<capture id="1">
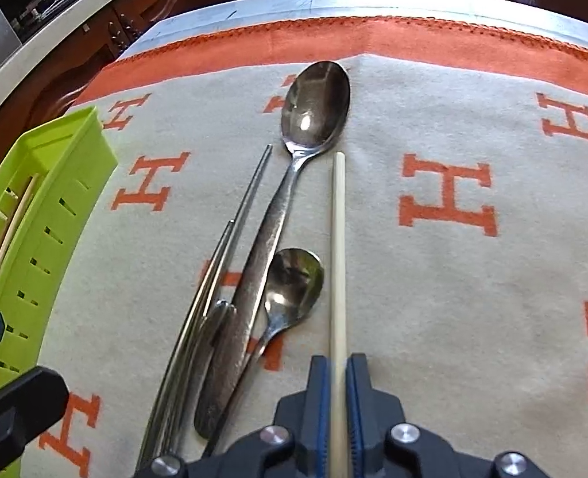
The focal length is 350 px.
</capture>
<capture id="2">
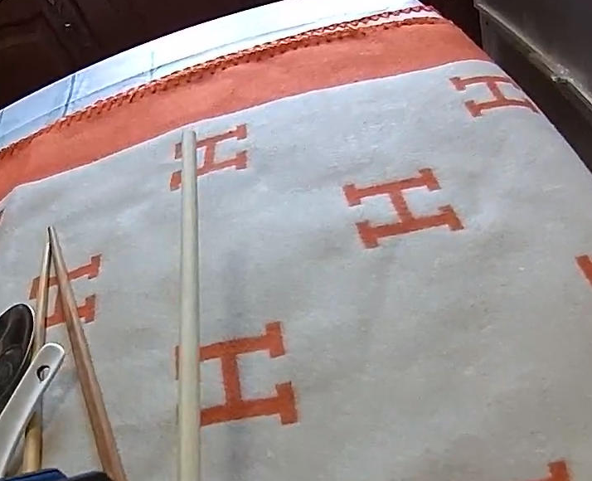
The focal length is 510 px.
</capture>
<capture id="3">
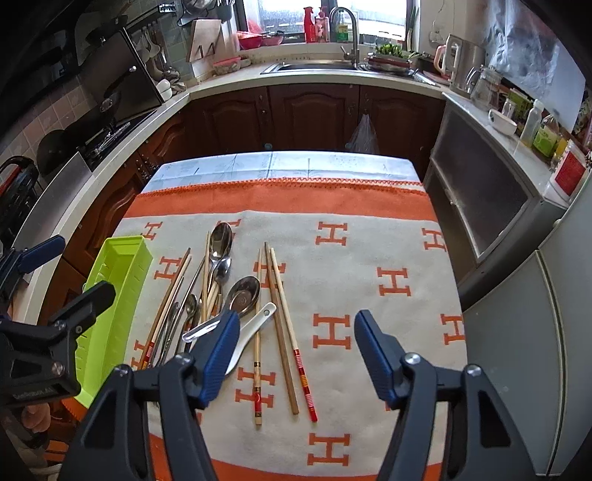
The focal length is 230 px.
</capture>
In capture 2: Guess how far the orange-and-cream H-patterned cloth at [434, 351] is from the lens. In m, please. Approximately 0.179 m
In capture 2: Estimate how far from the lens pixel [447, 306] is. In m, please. Approximately 0.192 m
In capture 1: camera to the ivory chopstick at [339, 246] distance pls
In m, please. Approximately 0.152 m
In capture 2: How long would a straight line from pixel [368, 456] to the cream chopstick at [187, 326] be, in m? Approximately 0.074 m
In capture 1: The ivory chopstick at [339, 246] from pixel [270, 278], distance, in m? Approximately 0.033 m
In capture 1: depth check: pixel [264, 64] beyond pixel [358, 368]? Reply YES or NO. YES
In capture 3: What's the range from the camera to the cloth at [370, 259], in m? Approximately 0.316 m
